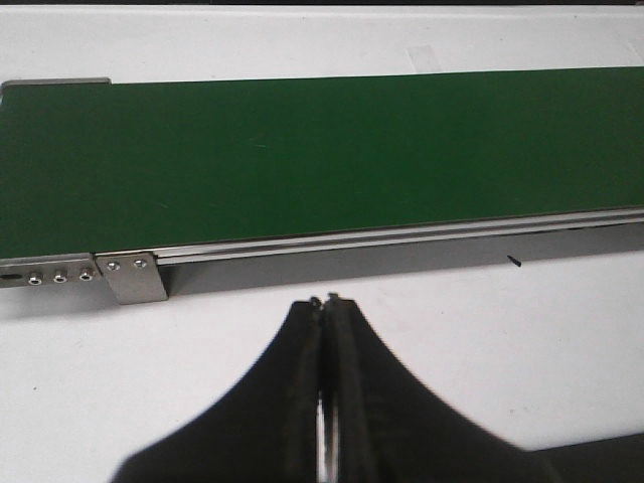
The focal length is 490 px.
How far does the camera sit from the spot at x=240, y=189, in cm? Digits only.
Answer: 33.9
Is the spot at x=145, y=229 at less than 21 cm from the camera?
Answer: Nope.
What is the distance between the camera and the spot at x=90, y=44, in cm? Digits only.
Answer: 50.1
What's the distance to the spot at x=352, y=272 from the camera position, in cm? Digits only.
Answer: 39.1
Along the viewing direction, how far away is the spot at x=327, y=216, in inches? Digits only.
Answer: 13.1
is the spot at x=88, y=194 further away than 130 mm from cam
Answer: Yep.
